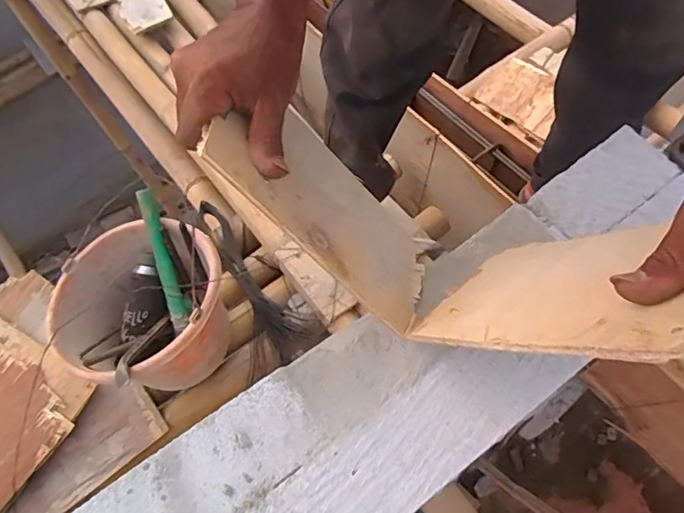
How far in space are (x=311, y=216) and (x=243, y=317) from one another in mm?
657

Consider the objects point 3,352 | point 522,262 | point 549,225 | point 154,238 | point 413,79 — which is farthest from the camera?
point 3,352

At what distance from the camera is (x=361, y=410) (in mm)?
413

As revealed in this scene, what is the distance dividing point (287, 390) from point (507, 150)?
31.89 inches

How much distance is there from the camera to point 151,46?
131.9 centimetres

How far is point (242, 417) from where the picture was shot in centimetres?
41.5

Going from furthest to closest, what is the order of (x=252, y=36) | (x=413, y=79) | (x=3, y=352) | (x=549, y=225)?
1. (x=3, y=352)
2. (x=413, y=79)
3. (x=549, y=225)
4. (x=252, y=36)

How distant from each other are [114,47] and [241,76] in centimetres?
109.6

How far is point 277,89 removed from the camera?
0.357m

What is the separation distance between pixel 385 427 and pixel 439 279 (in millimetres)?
141

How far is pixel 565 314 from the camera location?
28.7cm

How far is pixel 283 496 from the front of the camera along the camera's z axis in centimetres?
38.3

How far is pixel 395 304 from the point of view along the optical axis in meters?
0.419

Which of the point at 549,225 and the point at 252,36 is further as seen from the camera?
the point at 549,225

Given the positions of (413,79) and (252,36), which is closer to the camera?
(252,36)

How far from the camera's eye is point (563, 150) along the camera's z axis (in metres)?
0.754

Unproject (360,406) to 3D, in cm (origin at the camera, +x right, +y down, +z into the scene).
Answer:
(1.5, 11.9, 41.5)

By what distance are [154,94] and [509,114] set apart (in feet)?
2.686

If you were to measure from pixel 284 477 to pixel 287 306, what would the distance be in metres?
0.645

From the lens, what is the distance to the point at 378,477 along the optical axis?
1.276ft

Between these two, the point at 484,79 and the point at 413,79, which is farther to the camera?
the point at 484,79

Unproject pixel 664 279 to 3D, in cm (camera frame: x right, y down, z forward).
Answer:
(14.5, 1.1, 23.5)

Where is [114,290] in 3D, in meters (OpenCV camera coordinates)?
(-0.391, 0.060, 0.919)
